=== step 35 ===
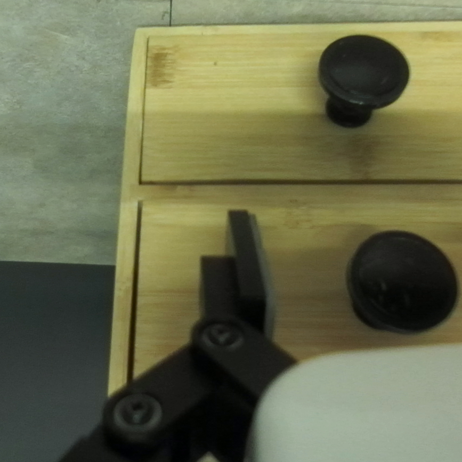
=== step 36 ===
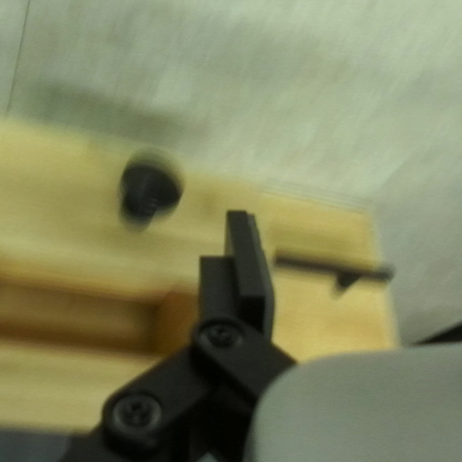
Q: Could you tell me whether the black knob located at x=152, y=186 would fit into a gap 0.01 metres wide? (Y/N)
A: N.
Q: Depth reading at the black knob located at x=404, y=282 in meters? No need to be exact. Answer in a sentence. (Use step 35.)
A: Seen from the camera, the black knob located at x=404, y=282 lies at a depth of 0.17 metres.
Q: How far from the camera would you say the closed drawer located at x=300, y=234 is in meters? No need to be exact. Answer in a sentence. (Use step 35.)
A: In camera coordinates, the closed drawer located at x=300, y=234 has a depth of 0.20 metres.
